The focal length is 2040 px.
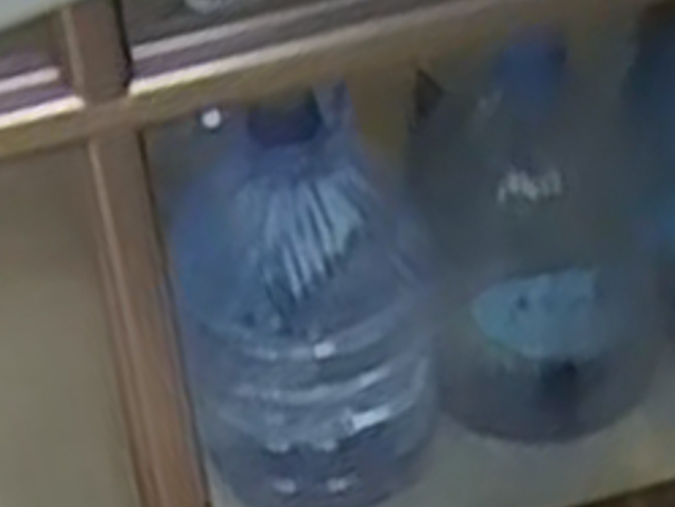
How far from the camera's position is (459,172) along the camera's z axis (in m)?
1.812

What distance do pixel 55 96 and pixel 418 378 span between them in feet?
1.896

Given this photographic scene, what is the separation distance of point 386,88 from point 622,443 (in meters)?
0.398

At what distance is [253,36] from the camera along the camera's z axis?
1247 millimetres

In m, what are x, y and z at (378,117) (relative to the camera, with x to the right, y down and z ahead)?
(0.034, -0.115, 1.762)

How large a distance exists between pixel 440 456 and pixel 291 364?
163 millimetres

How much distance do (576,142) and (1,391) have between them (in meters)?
0.608

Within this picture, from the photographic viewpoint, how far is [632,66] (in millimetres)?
1801

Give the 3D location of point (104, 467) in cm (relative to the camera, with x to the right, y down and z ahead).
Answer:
(-23.0, 21.1, 199.7)

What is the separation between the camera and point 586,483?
6.071 ft

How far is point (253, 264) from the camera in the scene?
1714 millimetres

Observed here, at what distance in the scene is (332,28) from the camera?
126.6cm

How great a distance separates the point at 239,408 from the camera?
1.828 metres

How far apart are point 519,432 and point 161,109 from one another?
677 millimetres

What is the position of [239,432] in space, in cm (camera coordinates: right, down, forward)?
(-8.7, 16.0, 181.9)

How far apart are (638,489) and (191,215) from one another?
47.5cm

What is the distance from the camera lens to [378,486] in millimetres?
1773

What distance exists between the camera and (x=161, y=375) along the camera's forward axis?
4.652 feet
